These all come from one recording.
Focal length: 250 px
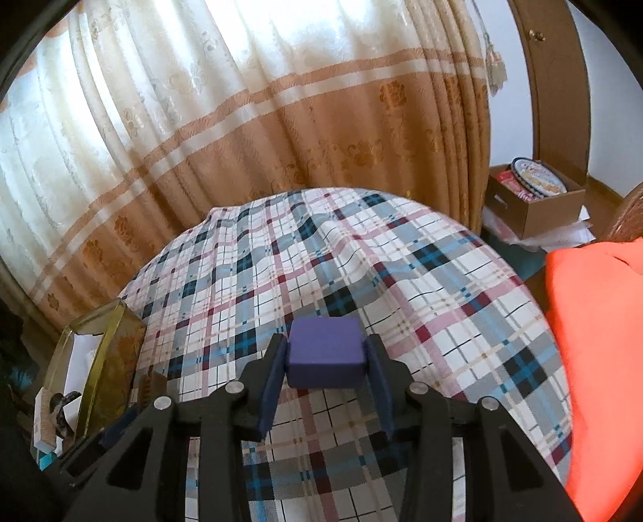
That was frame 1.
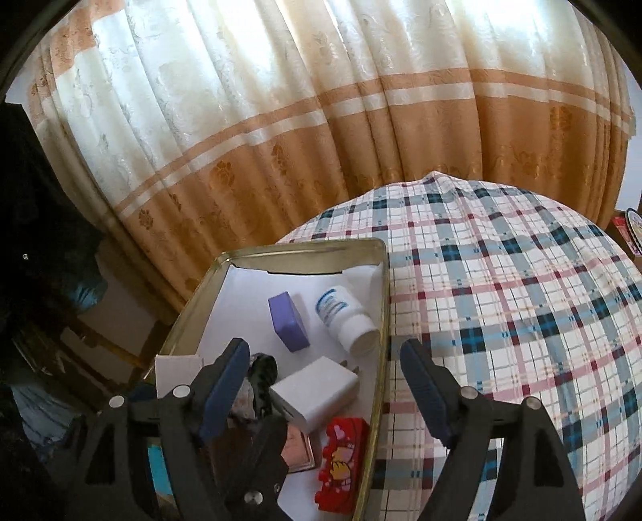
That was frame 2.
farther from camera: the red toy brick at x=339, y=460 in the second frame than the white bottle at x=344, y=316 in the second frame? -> No
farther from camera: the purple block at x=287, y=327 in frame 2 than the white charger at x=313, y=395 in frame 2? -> Yes
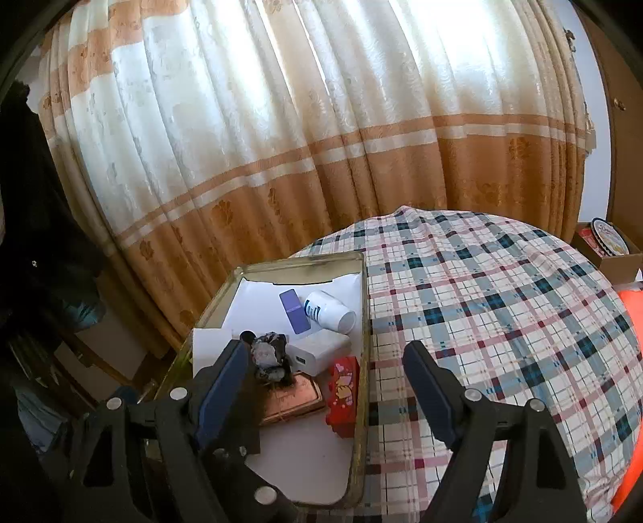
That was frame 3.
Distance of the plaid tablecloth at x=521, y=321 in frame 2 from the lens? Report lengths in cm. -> About 16.6 cm
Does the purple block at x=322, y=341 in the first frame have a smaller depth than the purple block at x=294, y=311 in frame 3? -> Yes
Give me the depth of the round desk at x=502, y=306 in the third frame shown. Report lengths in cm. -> About 23.2 cm
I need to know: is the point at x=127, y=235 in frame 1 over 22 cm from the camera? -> Yes
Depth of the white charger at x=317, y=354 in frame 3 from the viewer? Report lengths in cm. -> About 19.9 cm
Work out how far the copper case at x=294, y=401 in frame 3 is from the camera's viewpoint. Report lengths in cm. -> About 19.1 cm
